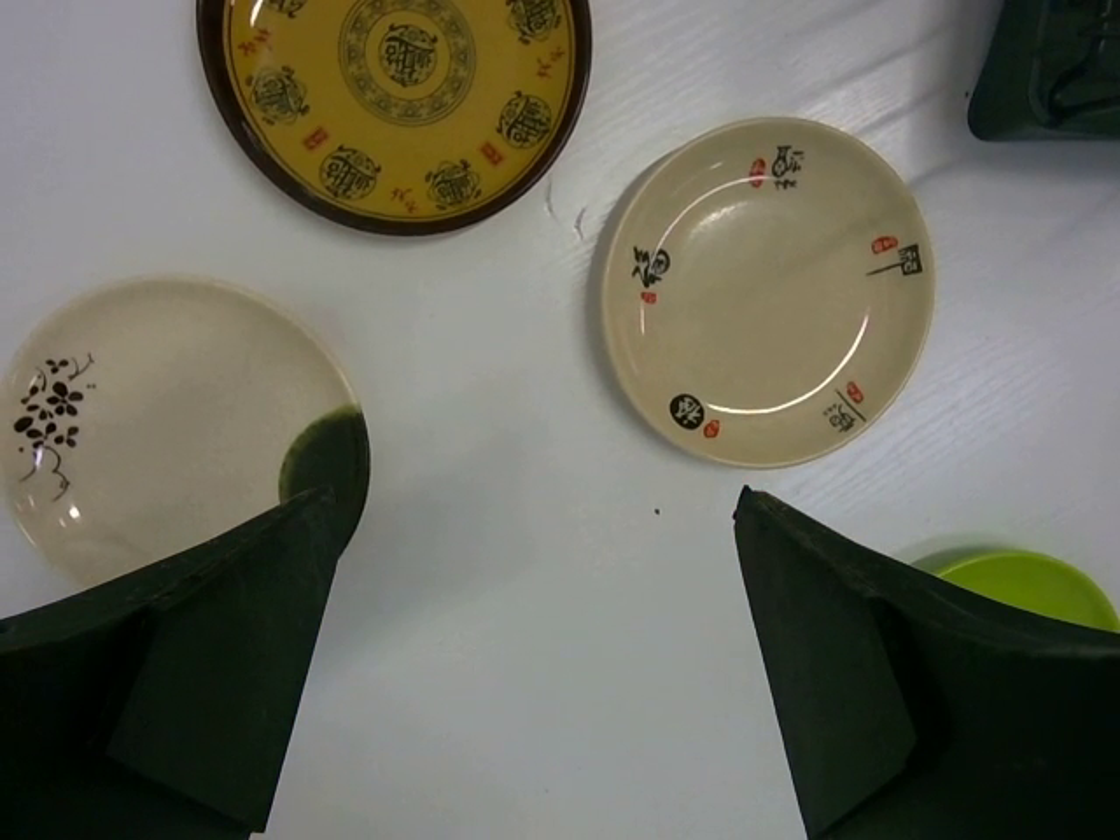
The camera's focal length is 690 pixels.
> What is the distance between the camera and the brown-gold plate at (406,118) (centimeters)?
Its depth is about 28.3 cm.
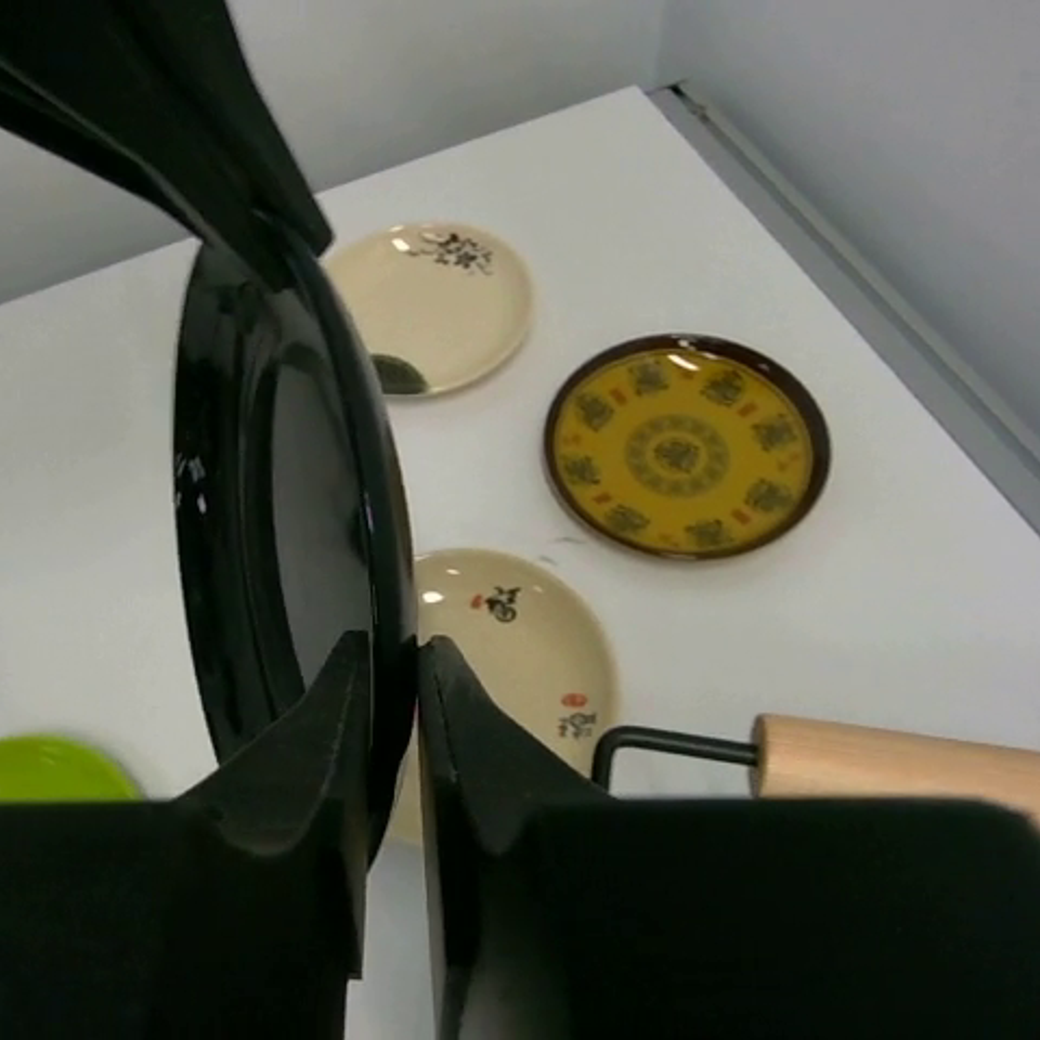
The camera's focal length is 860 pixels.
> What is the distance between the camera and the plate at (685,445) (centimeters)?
Its depth is about 47.6 cm.
